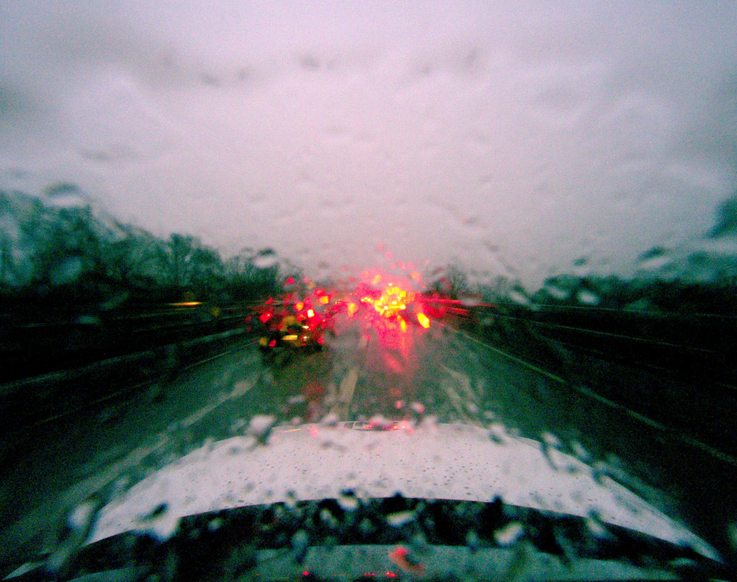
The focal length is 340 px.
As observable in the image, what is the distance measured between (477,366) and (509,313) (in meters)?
5.22

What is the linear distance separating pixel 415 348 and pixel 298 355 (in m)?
3.44

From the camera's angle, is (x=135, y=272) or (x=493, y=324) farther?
(x=135, y=272)

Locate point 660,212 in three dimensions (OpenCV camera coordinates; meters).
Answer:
(4.13, -1.10, 4.77)

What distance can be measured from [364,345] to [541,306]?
5.05 metres

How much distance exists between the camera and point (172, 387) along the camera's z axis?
5748 millimetres

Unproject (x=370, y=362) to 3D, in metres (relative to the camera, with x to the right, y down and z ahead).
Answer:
(0.04, 1.59, 7.49)

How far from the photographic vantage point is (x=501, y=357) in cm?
808

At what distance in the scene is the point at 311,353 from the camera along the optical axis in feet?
25.5

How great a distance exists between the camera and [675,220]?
4651 millimetres

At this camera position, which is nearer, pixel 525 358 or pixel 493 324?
pixel 525 358

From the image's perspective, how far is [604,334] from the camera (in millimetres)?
5840

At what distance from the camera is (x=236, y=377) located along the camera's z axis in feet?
24.0

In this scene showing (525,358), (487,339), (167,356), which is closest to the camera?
(525,358)

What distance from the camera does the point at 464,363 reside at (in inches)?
289

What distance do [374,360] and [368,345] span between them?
98.9 inches

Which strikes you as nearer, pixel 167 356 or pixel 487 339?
pixel 167 356

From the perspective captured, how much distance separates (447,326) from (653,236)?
11691 millimetres

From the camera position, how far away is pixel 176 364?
24.4ft

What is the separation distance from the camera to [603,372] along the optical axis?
622 cm

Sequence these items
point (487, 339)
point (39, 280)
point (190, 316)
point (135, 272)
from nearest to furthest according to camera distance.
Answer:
point (190, 316) < point (487, 339) < point (135, 272) < point (39, 280)

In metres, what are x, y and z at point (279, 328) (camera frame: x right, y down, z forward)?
(-2.06, 0.85, 7.71)

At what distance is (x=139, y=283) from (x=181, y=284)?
95.1 feet
